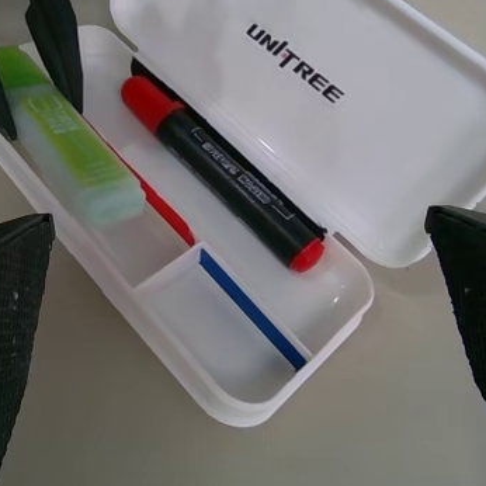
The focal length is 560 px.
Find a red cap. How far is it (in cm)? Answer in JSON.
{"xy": [152, 106], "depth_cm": 27.9}
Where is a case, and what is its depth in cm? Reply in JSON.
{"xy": [377, 120], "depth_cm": 24.8}
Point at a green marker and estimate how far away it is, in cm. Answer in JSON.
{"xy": [89, 179], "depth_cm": 21.2}
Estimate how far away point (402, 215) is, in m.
0.249
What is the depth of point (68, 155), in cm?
21.9
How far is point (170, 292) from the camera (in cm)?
23.0
